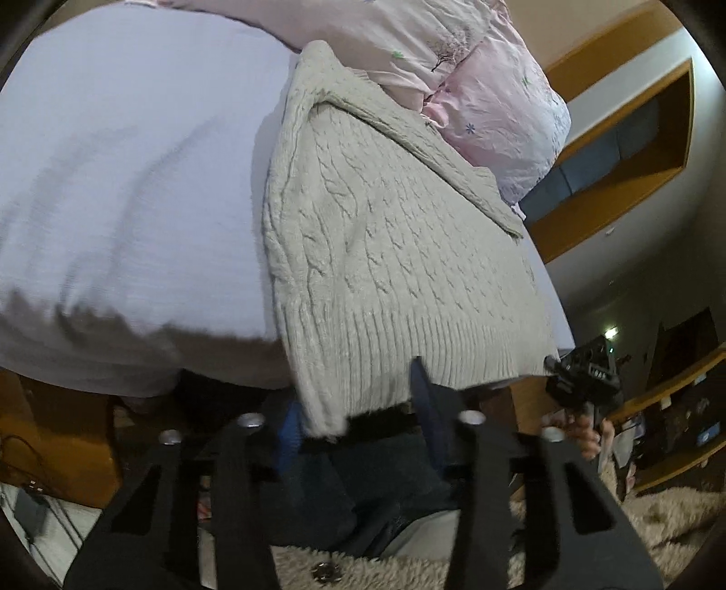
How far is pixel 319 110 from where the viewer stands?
0.20 m

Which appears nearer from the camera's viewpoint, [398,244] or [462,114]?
[398,244]

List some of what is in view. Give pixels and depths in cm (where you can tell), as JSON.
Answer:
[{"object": "bed", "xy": [127, 181]}, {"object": "pink pillows", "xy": [489, 90], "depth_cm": 41.7}, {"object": "cream cable-knit sweater", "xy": [389, 254]}]

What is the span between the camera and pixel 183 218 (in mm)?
95

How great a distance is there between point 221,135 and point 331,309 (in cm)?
12.0

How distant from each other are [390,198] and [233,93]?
0.15m

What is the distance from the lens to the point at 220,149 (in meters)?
0.12

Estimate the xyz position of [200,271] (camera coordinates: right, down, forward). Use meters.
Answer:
(-0.061, -0.009, 0.093)

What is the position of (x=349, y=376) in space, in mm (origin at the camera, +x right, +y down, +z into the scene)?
(-6, 35, 116)

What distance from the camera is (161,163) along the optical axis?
0.10 metres

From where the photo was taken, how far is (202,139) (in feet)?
0.38

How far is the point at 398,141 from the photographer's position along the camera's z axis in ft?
0.87

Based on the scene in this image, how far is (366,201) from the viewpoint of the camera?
6.80 inches

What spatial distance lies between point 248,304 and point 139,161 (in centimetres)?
8.9

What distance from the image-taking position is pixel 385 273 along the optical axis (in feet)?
0.50

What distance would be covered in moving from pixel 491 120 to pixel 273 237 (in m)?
0.58

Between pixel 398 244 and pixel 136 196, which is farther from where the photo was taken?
pixel 398 244

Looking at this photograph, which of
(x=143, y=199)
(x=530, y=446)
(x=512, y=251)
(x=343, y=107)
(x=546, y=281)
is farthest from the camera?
(x=546, y=281)
